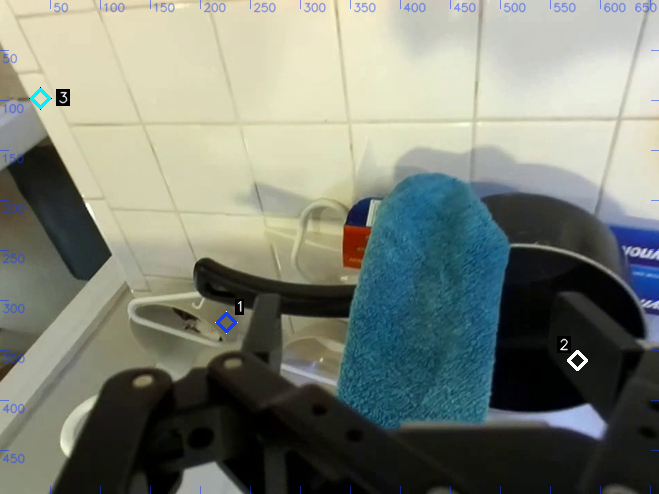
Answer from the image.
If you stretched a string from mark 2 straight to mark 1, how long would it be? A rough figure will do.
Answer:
Estimated: 21 in.
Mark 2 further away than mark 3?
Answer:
No
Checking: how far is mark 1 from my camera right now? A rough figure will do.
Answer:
Its depth is about 25 in.
